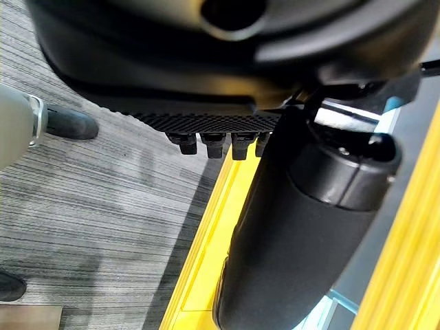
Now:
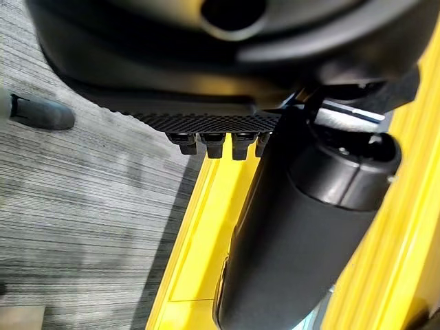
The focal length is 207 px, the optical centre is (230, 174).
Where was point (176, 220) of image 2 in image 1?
[190, 227]
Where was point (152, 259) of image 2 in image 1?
[165, 265]
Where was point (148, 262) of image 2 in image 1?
[161, 268]
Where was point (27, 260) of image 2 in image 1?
[49, 263]
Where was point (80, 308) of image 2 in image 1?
[95, 310]
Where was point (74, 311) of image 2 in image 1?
[89, 312]
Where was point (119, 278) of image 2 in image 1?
[133, 282]
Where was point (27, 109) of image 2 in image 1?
[55, 120]
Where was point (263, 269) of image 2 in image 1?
on the gripper
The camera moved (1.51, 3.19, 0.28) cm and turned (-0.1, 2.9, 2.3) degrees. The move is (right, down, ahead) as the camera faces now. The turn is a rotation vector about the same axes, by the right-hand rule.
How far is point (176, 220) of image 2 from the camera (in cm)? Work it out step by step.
In image 1: (190, 227)
Lens distortion: small
Without the rotation = (190, 227) rotated by (0.1, -2.9, -2.3) degrees = (181, 229)
Parallax in y = 229 - 220 = 9 px, too small to triangulate
Depth by eye: about 69.6 cm
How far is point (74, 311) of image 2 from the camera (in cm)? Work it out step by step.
In image 1: (89, 312)
Lens distortion: small
Without the rotation = (89, 312) rotated by (0.1, -2.9, -2.3) degrees = (79, 322)
Parallax in y = 322 - 311 = 11 px
Pixels from centre = 322 - 174 = 148 px
Depth = (focal length * move down - pixels from centre * move ahead) / parallax = (207 * 3.19 - 148 * 0.28) / 11 = (660.33 - 41.44) / 11 = 618.89 / 11 = 56.3 cm
